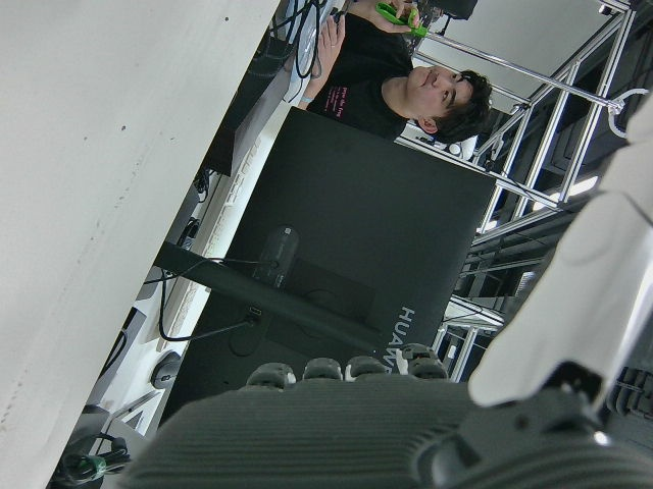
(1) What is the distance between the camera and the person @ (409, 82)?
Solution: 54.2 in
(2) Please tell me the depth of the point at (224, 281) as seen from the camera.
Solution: 22.3 in
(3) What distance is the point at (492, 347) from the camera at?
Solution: 3.4 in
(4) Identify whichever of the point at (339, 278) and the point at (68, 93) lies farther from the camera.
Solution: the point at (339, 278)
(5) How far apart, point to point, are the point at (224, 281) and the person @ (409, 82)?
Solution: 40.6 in
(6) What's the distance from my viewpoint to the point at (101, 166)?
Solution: 12.3 in
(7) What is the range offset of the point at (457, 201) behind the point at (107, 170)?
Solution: 13.2 in
